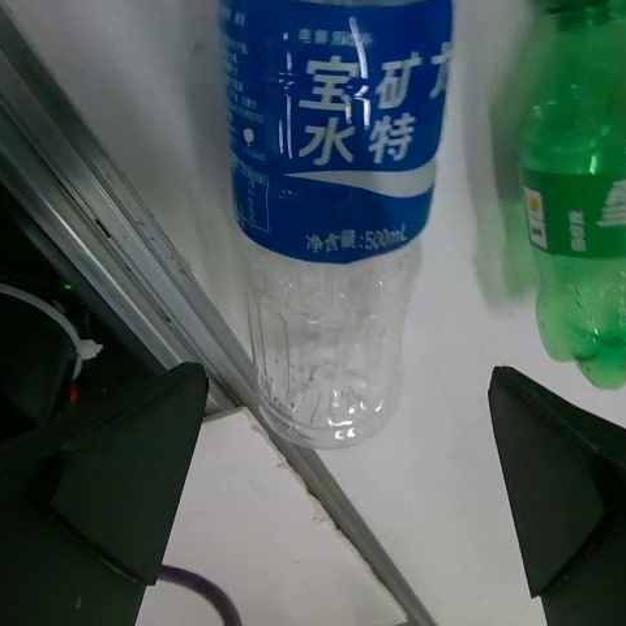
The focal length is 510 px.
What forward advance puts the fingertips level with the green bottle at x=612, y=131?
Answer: Still 6.3 cm.
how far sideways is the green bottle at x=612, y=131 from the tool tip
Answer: Just about 8.2 cm to the right.
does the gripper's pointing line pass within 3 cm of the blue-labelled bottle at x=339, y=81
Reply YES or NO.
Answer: NO
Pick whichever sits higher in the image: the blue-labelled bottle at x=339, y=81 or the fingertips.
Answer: The blue-labelled bottle at x=339, y=81 is higher in the image.
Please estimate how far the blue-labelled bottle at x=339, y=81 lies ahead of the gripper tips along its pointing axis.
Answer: Still 3.6 cm.
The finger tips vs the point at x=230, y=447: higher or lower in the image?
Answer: In the image, the finger tips appear higher than the point at x=230, y=447.
